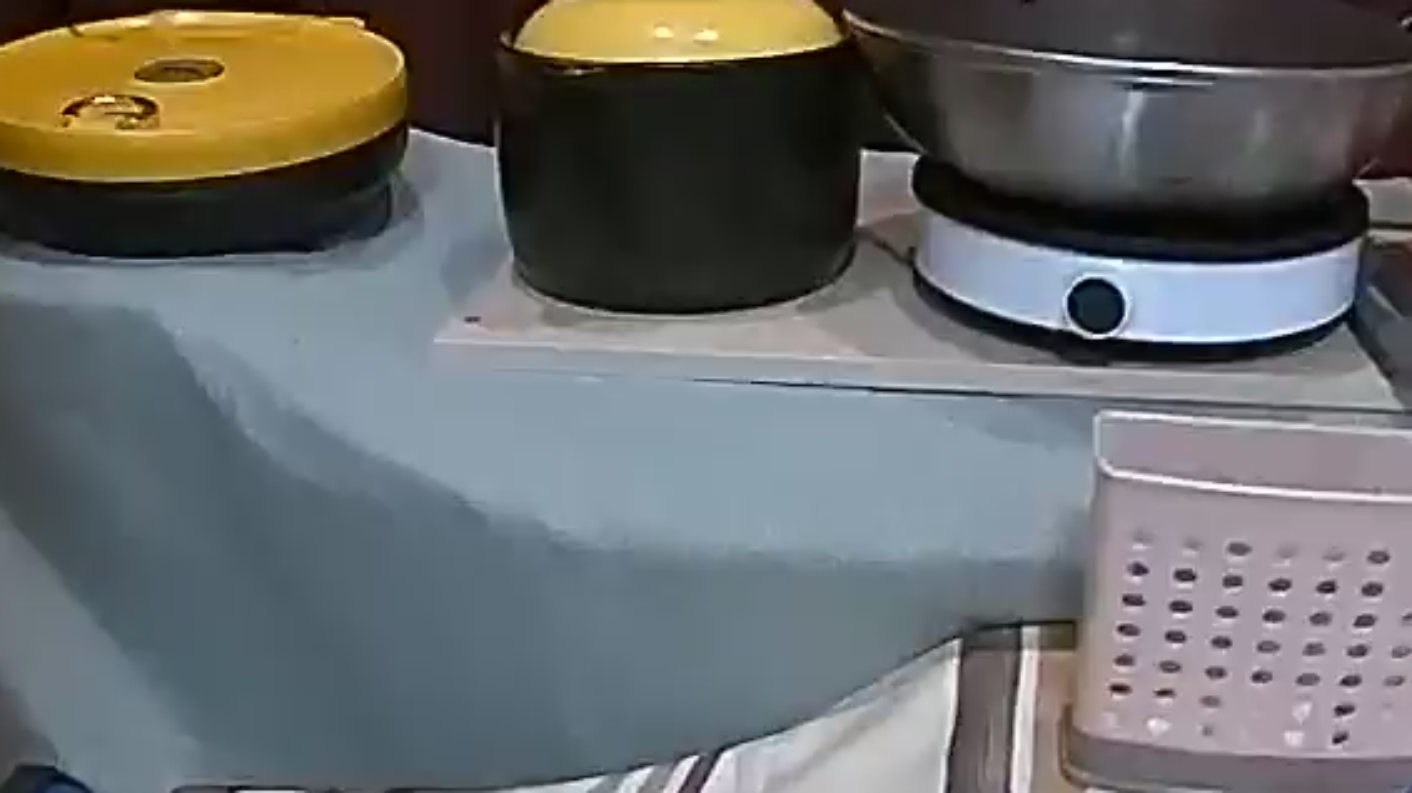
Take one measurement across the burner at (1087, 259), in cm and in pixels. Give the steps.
Physical size ≈ 23.9 cm
Opposite edges: (917, 249), (1357, 277)
Apparent size = √((1357 - 917)² + (277 - 249)²) = 441 px
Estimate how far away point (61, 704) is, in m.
0.795
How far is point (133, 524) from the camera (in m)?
0.795
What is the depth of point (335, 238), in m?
0.920
